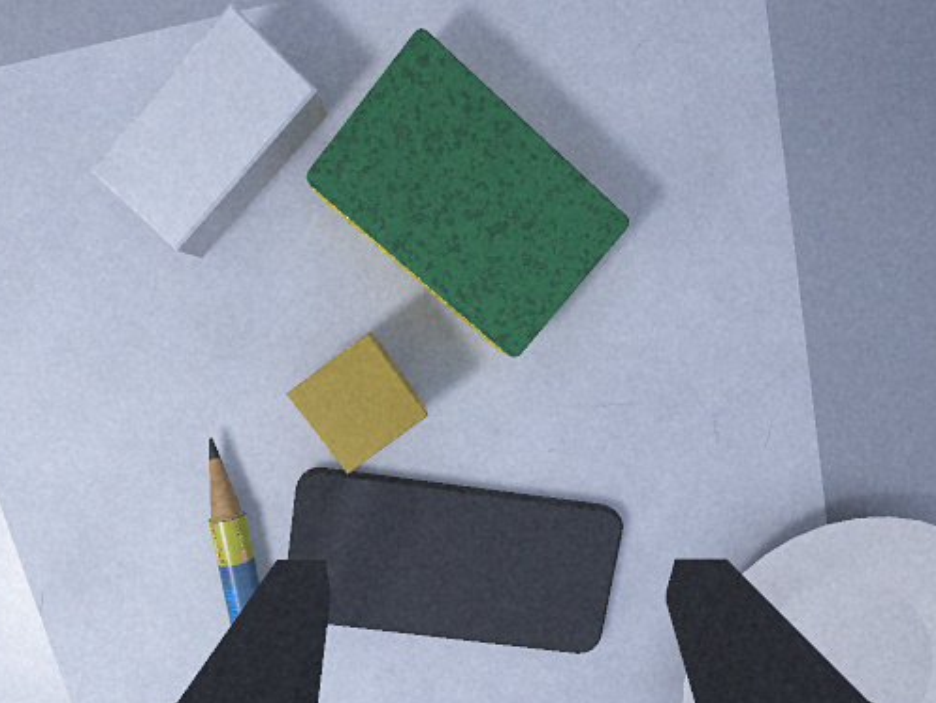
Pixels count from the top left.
From the fingertips, the distance to the marker at (x=230, y=538) comes to 9 in.
To center on the plate at (x=903, y=626), the arm must translate right.
To line up with the block at (x=358, y=402), the gripper must shift left.
With respect to the fingers, the block at (x=211, y=134) is located on the left.
